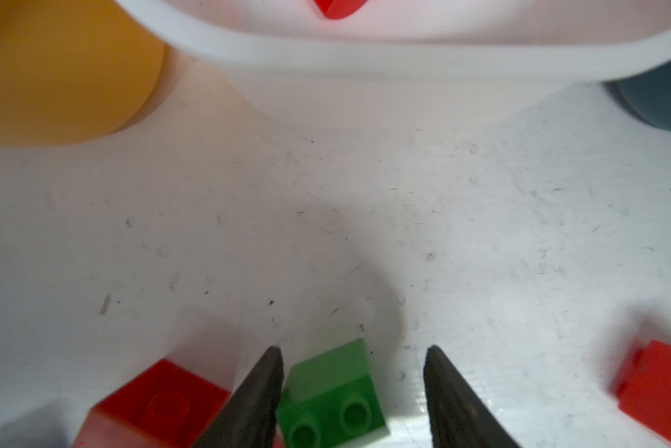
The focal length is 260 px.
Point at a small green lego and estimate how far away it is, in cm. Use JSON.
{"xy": [331, 393], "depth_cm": 8.2}
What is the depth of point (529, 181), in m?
0.121
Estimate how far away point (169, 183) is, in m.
0.114
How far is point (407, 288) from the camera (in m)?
0.114
